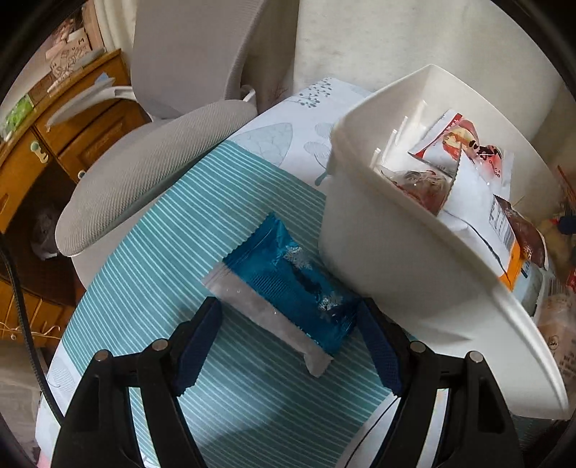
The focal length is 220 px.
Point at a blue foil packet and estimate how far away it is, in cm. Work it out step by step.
Location: (270, 262)
Endpoints: (248, 238), (346, 335)
Apparent size = sqrt((346 - 248)^2 + (335 - 238)^2) = 138 px
Real size ≈ 7.6 cm
Depth = focal length * real size / apparent size = 220 * 7.6 / 138 = 12.1 cm
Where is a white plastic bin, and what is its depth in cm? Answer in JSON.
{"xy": [381, 242], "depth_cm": 7.1}
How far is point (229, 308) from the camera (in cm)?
12.1
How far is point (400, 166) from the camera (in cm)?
17.4
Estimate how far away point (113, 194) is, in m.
0.128
